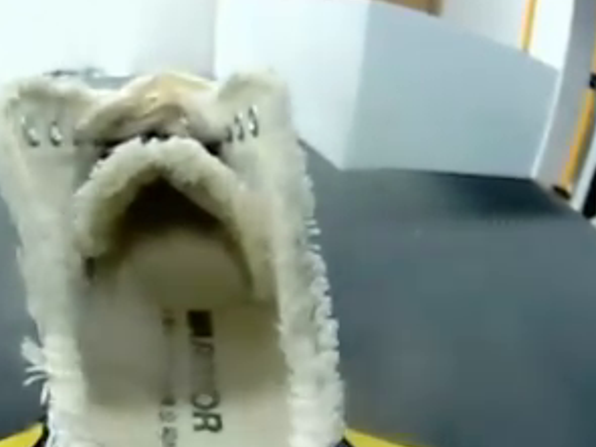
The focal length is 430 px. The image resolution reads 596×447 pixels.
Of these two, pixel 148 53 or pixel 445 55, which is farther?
pixel 148 53

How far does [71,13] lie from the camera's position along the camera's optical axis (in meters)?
1.171

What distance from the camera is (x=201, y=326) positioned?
0.134m

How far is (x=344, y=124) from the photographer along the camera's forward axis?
1.115ft

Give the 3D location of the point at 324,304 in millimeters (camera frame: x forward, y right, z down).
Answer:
(99, 6, 19)

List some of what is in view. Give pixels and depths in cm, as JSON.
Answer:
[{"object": "insole", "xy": [190, 415], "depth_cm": 10.6}]

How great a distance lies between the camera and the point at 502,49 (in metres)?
0.358

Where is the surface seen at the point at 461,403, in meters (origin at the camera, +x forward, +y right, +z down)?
(0.158, 0.072, 0.070)

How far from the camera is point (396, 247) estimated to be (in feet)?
0.846

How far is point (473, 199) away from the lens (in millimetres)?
361

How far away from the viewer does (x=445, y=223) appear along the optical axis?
0.303 metres

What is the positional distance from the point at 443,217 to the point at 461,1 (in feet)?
5.311

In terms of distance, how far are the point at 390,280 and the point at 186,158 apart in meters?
0.144

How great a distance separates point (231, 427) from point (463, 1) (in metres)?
1.862

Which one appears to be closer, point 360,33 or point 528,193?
point 360,33

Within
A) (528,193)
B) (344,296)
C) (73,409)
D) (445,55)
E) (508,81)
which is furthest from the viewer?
(528,193)

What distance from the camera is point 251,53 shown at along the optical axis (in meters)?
0.488

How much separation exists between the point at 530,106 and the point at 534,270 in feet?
0.754
